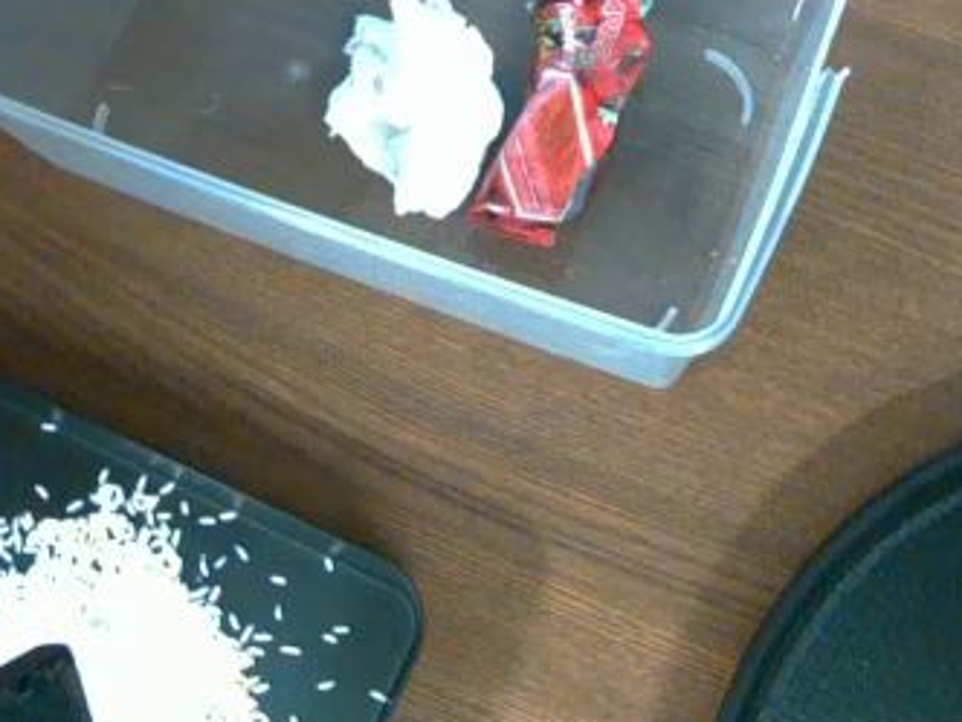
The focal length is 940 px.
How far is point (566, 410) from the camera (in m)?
0.377
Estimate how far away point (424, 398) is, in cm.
38.0
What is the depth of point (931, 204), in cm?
39.7
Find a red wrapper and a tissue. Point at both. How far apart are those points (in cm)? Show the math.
Red wrapper: pixel (592, 21), depth ≈ 39.3 cm
Tissue: pixel (418, 108), depth ≈ 37.3 cm
Gap in the image plane ≈ 8.1 cm
Depth gap = 39.3 - 37.3 = 2.0 cm
Straight-line distance = √(gap in the image plane² + depth gap²) = √(8.1² + 2.0²) = 8.3 cm
